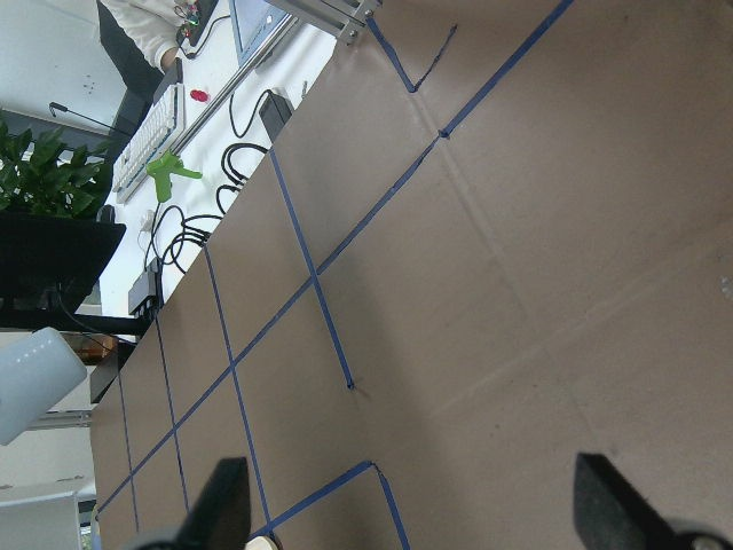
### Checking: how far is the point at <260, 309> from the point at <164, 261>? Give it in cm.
Approximately 55.7 centimeters.

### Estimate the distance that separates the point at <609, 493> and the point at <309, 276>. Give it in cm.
Approximately 59.0 centimeters.

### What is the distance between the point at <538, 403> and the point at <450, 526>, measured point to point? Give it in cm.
Approximately 15.2 centimeters.

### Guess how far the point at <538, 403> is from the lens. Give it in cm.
Approximately 44.0 centimeters.

